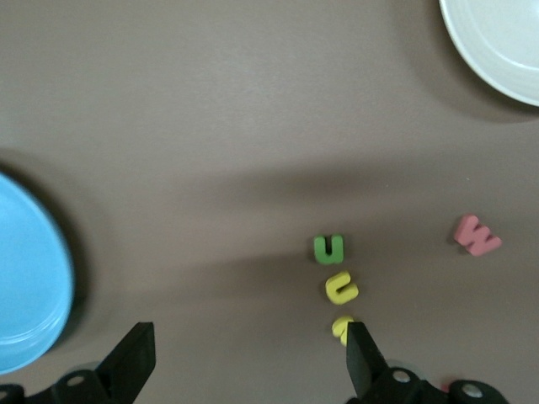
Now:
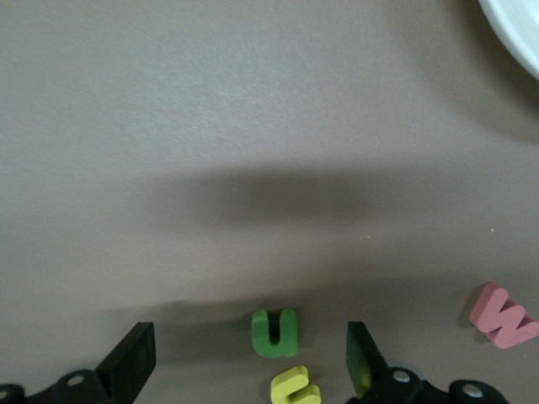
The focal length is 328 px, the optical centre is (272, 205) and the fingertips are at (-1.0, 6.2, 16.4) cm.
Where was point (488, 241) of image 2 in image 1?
[465, 187]
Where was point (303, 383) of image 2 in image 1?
[347, 281]
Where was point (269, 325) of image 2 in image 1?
[325, 243]
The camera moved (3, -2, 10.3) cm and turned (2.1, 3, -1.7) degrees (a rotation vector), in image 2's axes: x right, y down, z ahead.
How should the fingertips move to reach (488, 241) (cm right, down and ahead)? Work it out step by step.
Match in image 1: (465, 187)
Lens distortion: small
Without the rotation = (465, 187) rotated by (-2.1, -3, 1.7) degrees = (443, 205)
Shift in x = 443 - 488 = -45 px
Pixels from centre = 443 - 272 = 171 px
Depth = (focal length * move right - pixels from centre * move ahead) / shift = (328 * 3 - 171 * 10.3) / (-45) = (984 - 1761.3) / (-45) = -777.3 / (-45) = 17.3 cm
Right of the camera ≈ 11.6 cm
Down from the camera ≈ 1.9 cm
From the fingertips = (right, down, depth) - fingertips = (11.6, 1.9, 17.3) - (-1.0, 6.2, 16.4) = (12.6, -4.3, 0.9) cm
If I closed now, would that point be between the fingertips? no
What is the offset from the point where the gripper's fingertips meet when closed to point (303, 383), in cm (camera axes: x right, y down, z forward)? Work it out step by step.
Match in image 1: (347, 281)
Lens distortion: small
Without the rotation = (347, 281) rotated by (-2.1, -3, 1.7) degrees = (327, 295)
Shift in y = 295 - 383 = -88 px
Pixels from centre = 295 - 205 = 90 px
Depth = (focal length * move down - pixels from centre * move ahead) / shift = (328 * (-2) - 90 * 10.3) / (-88) = (-656 - 927) / (-88) = -1583 / (-88) = 18.0 cm
Right of the camera = (x - centre x) * depth / focal length = (303 - 272) * 18.0 / 328 = 1.7 cm
Down from the camera = (y - centre y) * depth / focal length = (383 - 205) * 18.0 / 328 = 9.8 cm
From the fingertips = (right, down, depth) - fingertips = (1.7, 9.8, 18.0) - (-1.0, 6.2, 16.4) = (2.7, 3.6, 1.6) cm
If I closed now, would that point be between the fingertips? no
